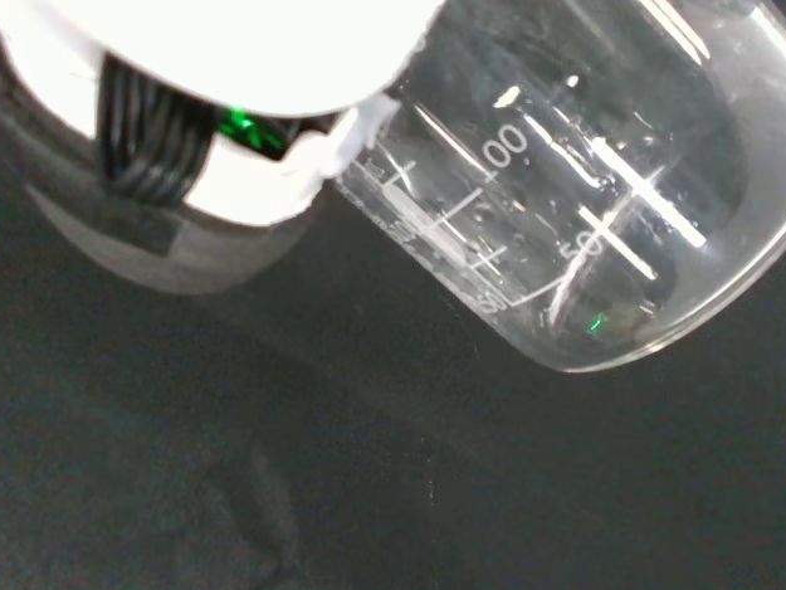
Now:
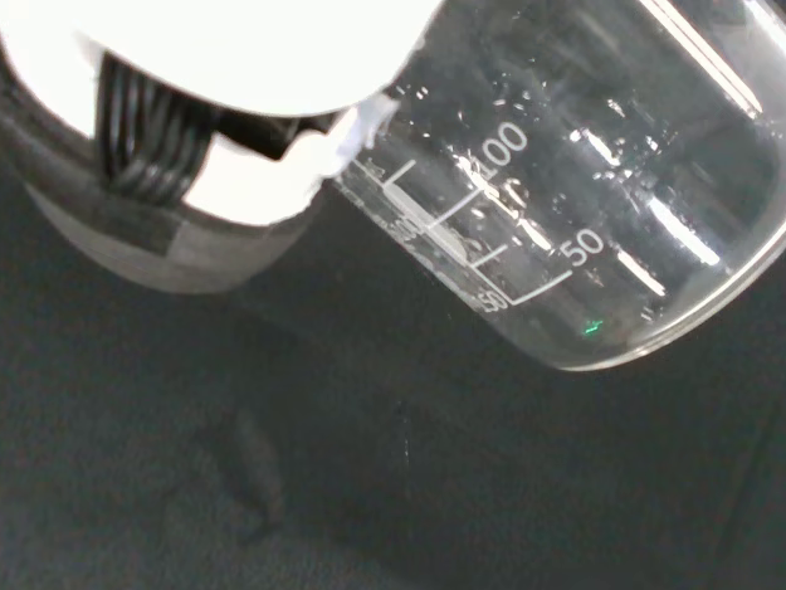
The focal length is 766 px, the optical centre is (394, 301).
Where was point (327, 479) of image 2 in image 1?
[346, 522]
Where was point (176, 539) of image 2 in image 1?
[185, 582]
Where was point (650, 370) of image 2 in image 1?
[697, 408]
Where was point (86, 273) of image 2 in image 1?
[98, 304]
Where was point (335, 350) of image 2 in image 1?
[353, 384]
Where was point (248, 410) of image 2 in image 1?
[262, 446]
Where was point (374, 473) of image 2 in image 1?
[396, 516]
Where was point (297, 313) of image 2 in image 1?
[313, 345]
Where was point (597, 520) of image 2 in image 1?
[644, 572]
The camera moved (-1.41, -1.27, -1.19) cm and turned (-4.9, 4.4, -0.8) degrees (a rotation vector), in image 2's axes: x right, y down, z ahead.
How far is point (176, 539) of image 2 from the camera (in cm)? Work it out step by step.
Same point in image 1: (185, 582)
Lens distortion: small
With the camera's turn undone = (185, 582) rotated by (4.9, -4.4, 0.8) degrees = (123, 512)
Shift in x = 123 - 176 = -53 px
Pixels from centre = 123 - 394 = -271 px
Depth = (focal length * move right - pixels from centre * move ahead) / shift = (766 * (-1.41) - (-271) * (-1.19)) / (-53) = (-1080.06 - 322.49) / (-53) = -1402.55 / (-53) = 26.5 cm
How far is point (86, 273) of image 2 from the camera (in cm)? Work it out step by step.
Same point in image 1: (98, 304)
Lens distortion: small
With the camera's turn undone = (98, 304) rotated by (4.9, -4.4, 0.8) degrees = (27, 233)
Shift in x = 27 - 86 = -59 px
Pixels from centre = 27 - 394 = -367 px
Depth = (focal length * move right - pixels from centre * move ahead) / shift = (766 * (-1.41) - (-367) * (-1.19)) / (-59) = (-1080.06 - 436.73) / (-59) = -1516.79 / (-59) = 25.7 cm
